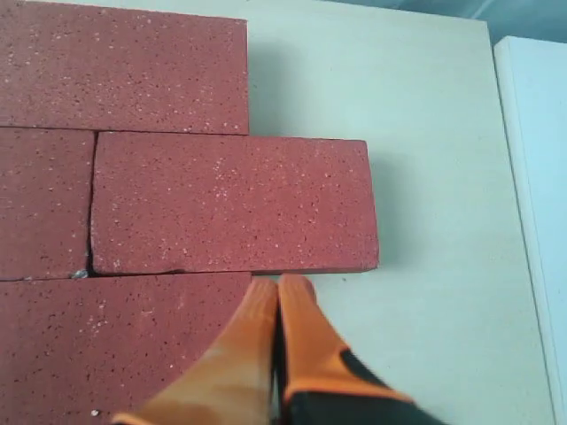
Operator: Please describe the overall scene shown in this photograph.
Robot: Reddish bricks are laid in staggered rows on a pale, flat surface, with one brick extending further to the right than the others. The orange fingers of a gripper reach in from the bottom edge, and a white panel stands along the right side.
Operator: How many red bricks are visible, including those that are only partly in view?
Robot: Four bricks.
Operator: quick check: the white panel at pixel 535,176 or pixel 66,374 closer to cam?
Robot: Pixel 66,374
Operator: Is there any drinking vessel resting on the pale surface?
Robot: No, there is not.
